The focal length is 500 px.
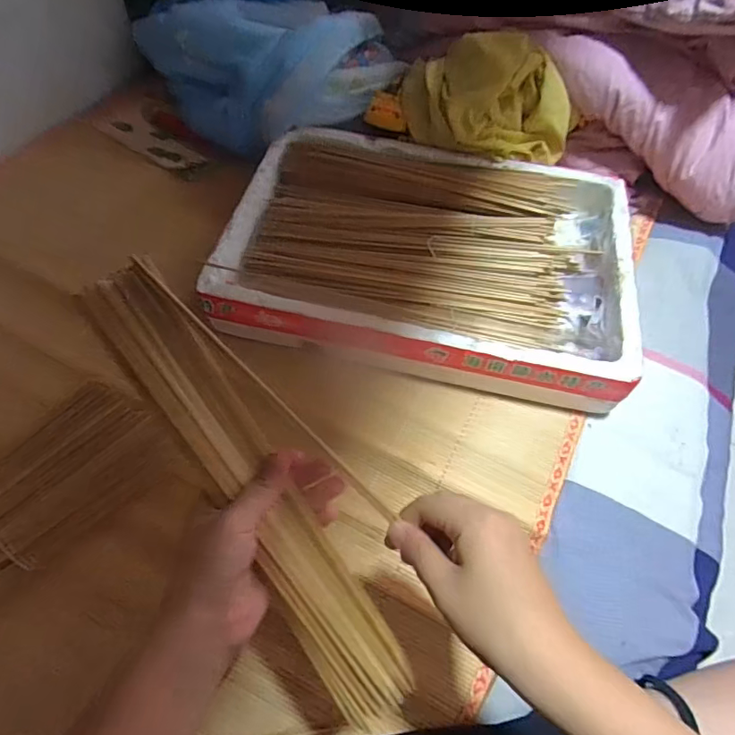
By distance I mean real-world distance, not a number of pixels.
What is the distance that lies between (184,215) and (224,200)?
2.40 inches

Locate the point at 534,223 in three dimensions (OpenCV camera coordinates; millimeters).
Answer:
(211, -183, 635)

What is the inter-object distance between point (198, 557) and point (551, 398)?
40.7cm

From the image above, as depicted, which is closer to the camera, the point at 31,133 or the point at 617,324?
the point at 617,324

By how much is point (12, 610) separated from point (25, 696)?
6.9cm

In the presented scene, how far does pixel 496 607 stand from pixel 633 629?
271mm

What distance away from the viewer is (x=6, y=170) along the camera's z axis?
2.254 feet

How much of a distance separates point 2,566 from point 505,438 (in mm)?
491

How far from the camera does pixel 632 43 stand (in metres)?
0.65

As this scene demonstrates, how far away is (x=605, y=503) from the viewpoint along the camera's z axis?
0.51m

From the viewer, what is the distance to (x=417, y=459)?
522mm

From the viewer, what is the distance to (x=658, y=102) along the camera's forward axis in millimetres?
628

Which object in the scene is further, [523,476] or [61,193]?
[61,193]

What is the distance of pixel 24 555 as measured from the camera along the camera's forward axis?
44.7 centimetres

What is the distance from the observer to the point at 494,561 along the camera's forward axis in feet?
0.93

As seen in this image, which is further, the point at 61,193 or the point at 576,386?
the point at 61,193

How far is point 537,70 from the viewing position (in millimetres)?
642

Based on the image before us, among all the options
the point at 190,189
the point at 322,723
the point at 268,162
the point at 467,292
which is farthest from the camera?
the point at 190,189

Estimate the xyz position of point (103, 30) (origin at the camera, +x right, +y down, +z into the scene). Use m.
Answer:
(-0.399, -0.509, 0.759)

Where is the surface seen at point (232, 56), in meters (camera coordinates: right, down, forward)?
(-0.183, -0.422, 0.681)

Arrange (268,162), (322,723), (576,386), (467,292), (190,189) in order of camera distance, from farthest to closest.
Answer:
(190,189) > (268,162) > (467,292) > (576,386) > (322,723)

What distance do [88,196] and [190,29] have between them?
276mm

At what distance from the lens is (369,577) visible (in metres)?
0.47
